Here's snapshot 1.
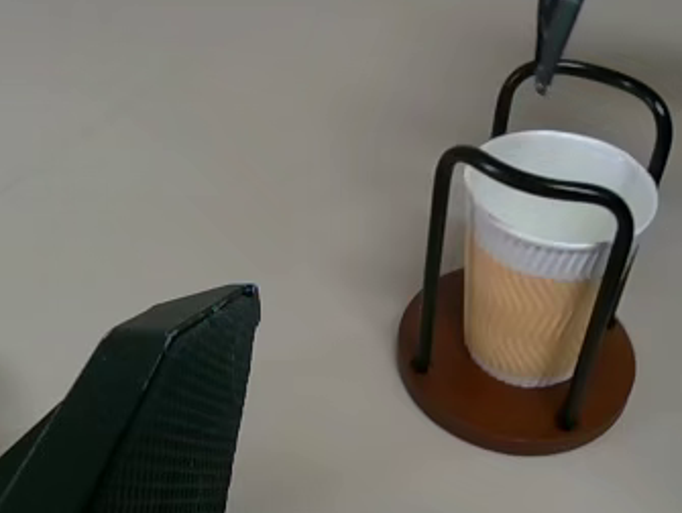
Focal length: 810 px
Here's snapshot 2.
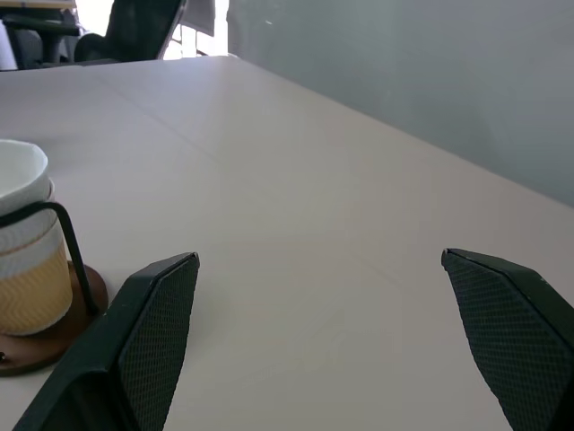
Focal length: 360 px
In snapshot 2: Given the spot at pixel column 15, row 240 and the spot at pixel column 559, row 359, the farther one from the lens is the spot at pixel column 15, row 240.
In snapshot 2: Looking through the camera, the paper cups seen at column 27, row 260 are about 21.5 cm away.
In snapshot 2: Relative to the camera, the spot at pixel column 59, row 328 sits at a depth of 25.8 cm.
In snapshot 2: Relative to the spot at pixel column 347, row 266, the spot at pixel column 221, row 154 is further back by 15.1 cm.
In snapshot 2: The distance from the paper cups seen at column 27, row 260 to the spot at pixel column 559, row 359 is 25.7 cm.
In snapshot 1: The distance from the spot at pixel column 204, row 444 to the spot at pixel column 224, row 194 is 34.7 cm.
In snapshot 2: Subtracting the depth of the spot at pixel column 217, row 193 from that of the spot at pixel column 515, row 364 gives -35.7 cm.
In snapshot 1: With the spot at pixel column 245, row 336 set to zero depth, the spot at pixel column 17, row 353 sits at 23.3 cm.
